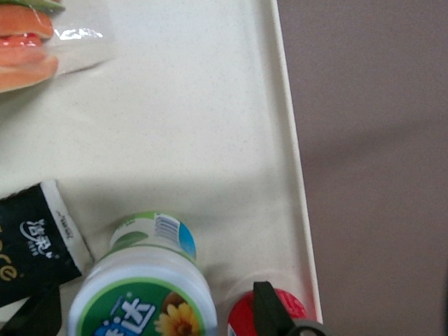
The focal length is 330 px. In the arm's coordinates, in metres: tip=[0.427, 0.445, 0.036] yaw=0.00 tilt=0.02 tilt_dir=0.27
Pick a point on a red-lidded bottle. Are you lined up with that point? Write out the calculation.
Red-lidded bottle: at (245, 330)
Going straight down, the gripper lands at: (159, 285)
Error right in the picture ≈ 0.045 m
Error up in the picture ≈ -0.037 m
Picture right, in the arm's axes = (cos(yaw), sin(yaw)) = (cos(0.00), sin(0.00)) = (1.000, 0.000)
Picture up, in the arm's axes = (-sin(yaw), cos(yaw)) = (0.000, 1.000)
Move = error right · picture right + error up · picture up = 0.045 · (1.000, 0.000) + (-0.037) · (0.000, 1.000) = (0.045, -0.037) m
Goal = tip + move = (0.427, 0.445) + (0.045, -0.037) = (0.472, 0.408) m
Length of the move = √(0.045² + (-0.037)²) = 0.058 m
Lined up (within 0.02 m)? 0.058 ≥ 0.02, so no
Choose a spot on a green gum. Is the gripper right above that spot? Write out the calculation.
Green gum: at (147, 313)
Going straight down, the gripper lands at: (159, 285)
Error right in the picture ≈ -0.001 m
Error up in the picture ≈ 0.010 m, ignoring height (the point only appears below the landing spot because of the viewpoint)
Picture right, in the arm's axes = (cos(yaw), sin(yaw)) = (cos(0.00), sin(0.00)) = (1.000, 0.000)
Picture up, in the arm's axes = (-sin(yaw), cos(yaw)) = (0.000, 1.000)
Move = error right · picture right + error up · picture up = -0.001 · (1.000, 0.000) + 0.010 · (0.000, 1.000) = (-0.001, 0.010) m
Goal = tip + move = (0.427, 0.445) + (-0.001, 0.010) = (0.426, 0.455) m
Length of the move = √((-0.001)² + 0.010²) = 0.010 m
Lined up (within 0.02 m)? 0.010 < 0.02, so yes
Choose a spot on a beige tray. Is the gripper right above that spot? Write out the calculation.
Beige tray: at (185, 112)
Going straight down, the gripper lands at: (159, 285)
Error right in the picture ≈ 0.015 m
Error up in the picture ≈ 0.082 m
Picture right, in the arm's axes = (cos(yaw), sin(yaw)) = (cos(0.00), sin(0.00)) = (1.000, 0.000)
Picture up, in the arm's axes = (-sin(yaw), cos(yaw)) = (0.000, 1.000)
Move = error right · picture right + error up · picture up = 0.015 · (1.000, 0.000) + 0.082 · (0.000, 1.000) = (0.015, 0.082) m
Goal = tip + move = (0.427, 0.445) + (0.015, 0.082) = (0.442, 0.527) m
Length of the move = √(0.015² + 0.082²) = 0.083 m
Lined up (within 0.02 m)? 0.083 ≥ 0.02, so no
